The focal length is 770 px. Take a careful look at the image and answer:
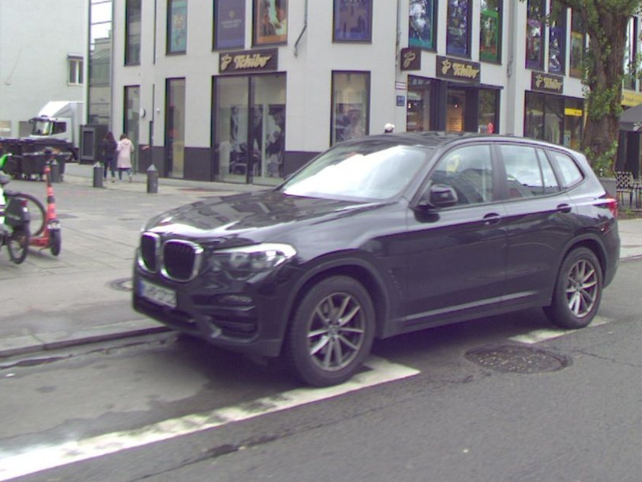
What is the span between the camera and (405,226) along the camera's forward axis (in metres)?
5.40

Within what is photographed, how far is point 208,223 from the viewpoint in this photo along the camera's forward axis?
523 centimetres

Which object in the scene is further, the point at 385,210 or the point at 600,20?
the point at 600,20

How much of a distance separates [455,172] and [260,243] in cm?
346

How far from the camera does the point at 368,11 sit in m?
22.3

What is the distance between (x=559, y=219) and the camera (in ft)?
21.6

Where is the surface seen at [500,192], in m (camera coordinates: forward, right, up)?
(6.29, 1.47, 0.38)

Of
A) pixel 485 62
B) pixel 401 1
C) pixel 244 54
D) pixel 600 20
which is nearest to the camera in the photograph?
pixel 600 20

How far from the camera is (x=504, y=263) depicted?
6.08 metres

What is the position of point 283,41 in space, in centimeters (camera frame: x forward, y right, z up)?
(2324, -113, 588)

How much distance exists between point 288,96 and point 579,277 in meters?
17.3

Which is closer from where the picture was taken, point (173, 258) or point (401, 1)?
point (173, 258)

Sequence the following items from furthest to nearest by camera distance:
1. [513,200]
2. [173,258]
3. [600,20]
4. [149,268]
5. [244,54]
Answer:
[244,54]
[600,20]
[513,200]
[149,268]
[173,258]

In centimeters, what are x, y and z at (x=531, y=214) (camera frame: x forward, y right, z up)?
(629, 172, 21)

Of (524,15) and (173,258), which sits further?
(524,15)

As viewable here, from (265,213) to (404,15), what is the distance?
19.0 m

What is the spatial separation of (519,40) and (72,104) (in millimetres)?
27291

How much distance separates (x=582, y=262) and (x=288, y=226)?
11.0 ft

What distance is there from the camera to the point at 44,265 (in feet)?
28.3

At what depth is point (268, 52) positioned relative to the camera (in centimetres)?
2357

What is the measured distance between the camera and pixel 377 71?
22.4 meters

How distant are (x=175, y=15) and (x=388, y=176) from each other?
70.0 feet

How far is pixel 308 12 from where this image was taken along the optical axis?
2228 cm
